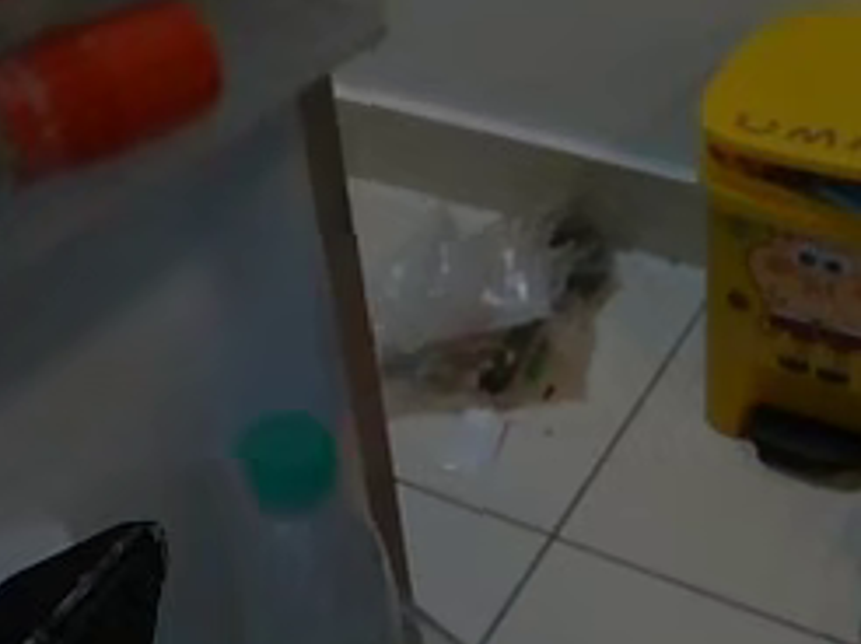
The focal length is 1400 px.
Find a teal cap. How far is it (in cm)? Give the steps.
Pixel: (285, 453)
Edges: (288, 414), (288, 512)
Apparent size = 512 − 414 = 98 px
Physical size ≈ 3.0 cm
Distance from the camera = focal length × physical size / apparent size = 1400 × 3.0 / 98 = 42.9 cm
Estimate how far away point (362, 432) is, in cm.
53.9
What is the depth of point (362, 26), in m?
0.326
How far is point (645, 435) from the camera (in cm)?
114.1
